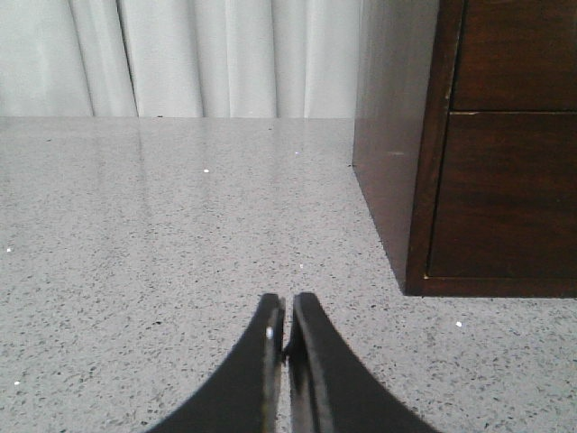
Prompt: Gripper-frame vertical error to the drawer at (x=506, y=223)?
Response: 0.031 m down

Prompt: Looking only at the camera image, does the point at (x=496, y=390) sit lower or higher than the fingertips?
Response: lower

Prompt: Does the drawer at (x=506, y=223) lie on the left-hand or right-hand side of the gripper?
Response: right

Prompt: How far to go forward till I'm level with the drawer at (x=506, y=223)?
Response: 0.136 m

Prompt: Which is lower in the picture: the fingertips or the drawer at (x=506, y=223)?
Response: the fingertips

